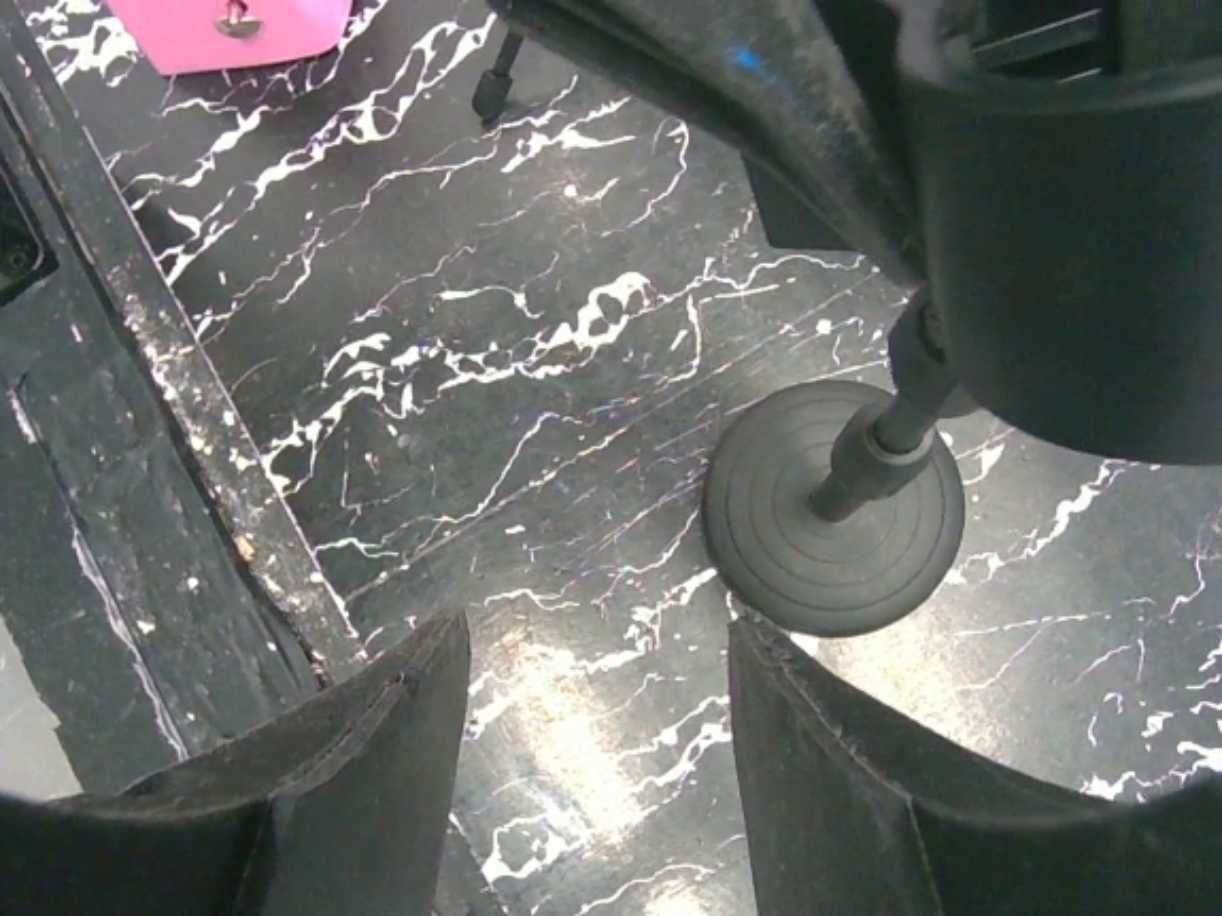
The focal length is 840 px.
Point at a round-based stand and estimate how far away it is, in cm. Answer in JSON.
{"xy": [823, 579], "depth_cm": 36.0}
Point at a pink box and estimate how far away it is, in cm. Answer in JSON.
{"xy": [185, 37], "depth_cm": 41.0}
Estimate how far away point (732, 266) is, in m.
0.383
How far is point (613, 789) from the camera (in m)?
0.364
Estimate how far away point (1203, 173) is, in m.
0.063
